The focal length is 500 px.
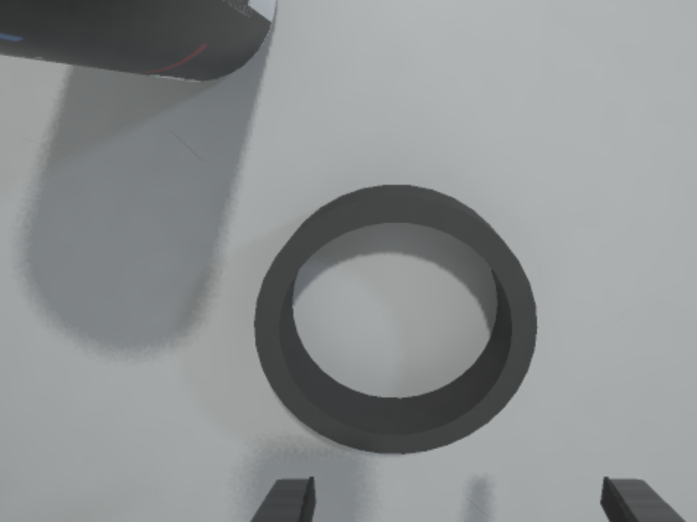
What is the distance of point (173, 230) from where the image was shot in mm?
183

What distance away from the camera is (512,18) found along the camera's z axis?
6.07 inches

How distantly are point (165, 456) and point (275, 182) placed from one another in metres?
0.125

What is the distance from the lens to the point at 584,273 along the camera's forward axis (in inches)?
6.89

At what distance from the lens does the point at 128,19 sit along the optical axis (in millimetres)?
88

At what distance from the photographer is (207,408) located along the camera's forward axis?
0.203 m

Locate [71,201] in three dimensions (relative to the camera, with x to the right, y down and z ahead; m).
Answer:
(-0.095, -0.020, 0.183)

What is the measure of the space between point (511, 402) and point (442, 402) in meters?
0.031

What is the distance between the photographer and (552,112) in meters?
0.161

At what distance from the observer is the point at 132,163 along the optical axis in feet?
0.581

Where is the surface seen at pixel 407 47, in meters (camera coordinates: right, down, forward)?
(0.019, -0.067, 0.159)

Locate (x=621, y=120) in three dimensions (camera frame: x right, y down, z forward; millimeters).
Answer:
(90, -46, 159)

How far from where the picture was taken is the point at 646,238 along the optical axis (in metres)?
0.169

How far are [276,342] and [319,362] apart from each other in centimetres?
3.3

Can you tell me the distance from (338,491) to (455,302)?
0.098 meters

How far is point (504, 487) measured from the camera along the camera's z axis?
20.4 centimetres
